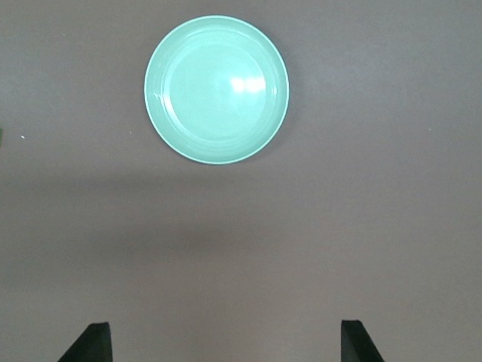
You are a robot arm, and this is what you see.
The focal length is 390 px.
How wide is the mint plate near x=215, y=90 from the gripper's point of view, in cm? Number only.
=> 19.8
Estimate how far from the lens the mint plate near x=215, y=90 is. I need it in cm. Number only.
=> 55.1
